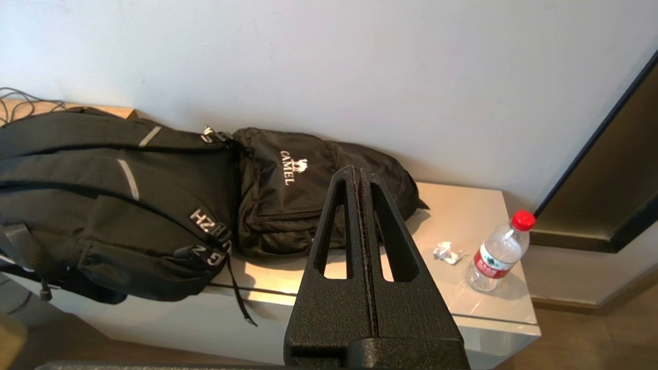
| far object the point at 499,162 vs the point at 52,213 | the point at 499,162 |
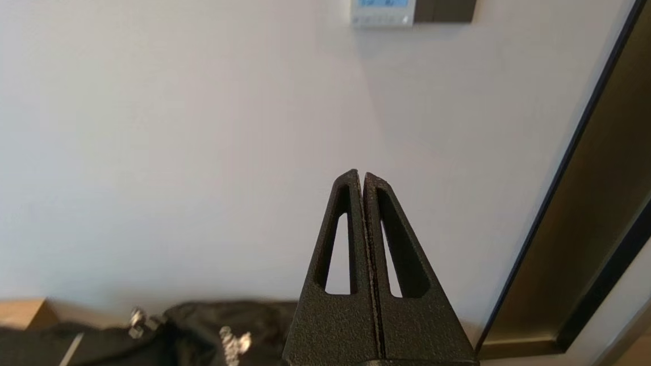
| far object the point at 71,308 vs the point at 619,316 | the point at 619,316 |
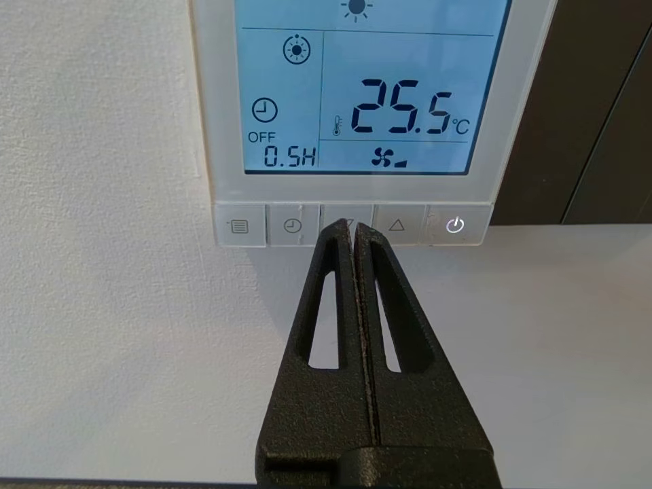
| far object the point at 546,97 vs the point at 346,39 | the point at 546,97 |
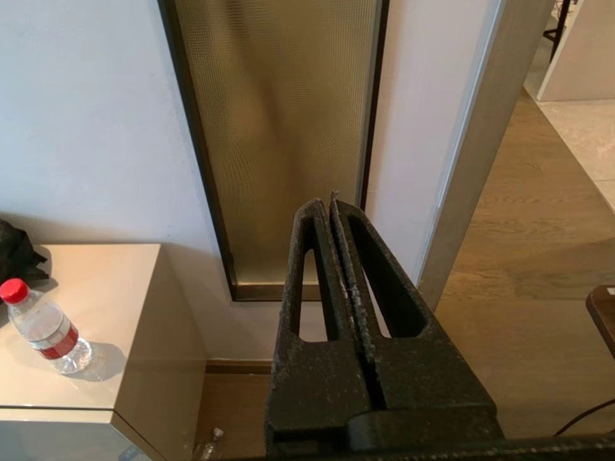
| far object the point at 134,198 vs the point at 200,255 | the point at 200,255 |
